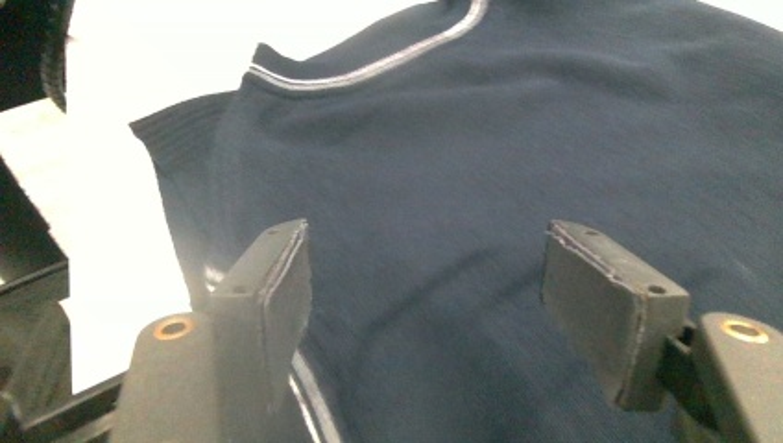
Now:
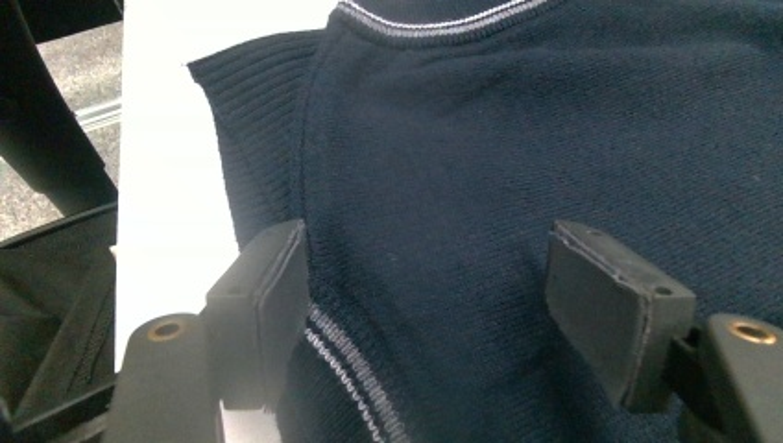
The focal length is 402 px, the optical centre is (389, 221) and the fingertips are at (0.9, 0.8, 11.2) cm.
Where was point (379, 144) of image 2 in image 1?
[288, 173]
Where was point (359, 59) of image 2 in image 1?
[267, 109]
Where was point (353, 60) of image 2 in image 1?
[263, 110]
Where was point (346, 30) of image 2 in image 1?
[256, 88]
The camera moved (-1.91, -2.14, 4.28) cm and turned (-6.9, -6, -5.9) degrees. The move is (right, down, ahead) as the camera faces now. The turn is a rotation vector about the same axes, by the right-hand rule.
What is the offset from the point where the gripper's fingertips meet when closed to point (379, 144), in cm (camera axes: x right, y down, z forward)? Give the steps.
In image 1: (288, 173)
Lens distortion: small
Corrected for the turn = (288, 173) rotated by (6.9, 6, 5.9) degrees = (338, 116)
Disparity in x = 338 - 379 = -41 px
Pixels from centre = 338 - 389 = -51 px
Depth = (focal length · move right - pixels from centre · move ahead) / disparity = (402 · (-1.91) - (-51) · 4.28) / (-41) = (-767.82 - (-218.28)) / (-41) = -549.54 / (-41) = 13.4 cm
Right of the camera = (x - centre x) · depth / focal length = (379 - 389) · 13.4 / 402 = -0.3 cm
Down from the camera = (y - centre y) · depth / focal length = (144 - 221) · 13.4 / 402 = -2.6 cm
Offset = (right, down, depth) - fingertips = (-0.3, -2.6, 13.4) - (0.9, 0.8, 11.2) = (-1.2, -3.4, 2.2) cm
Between the fingers? no
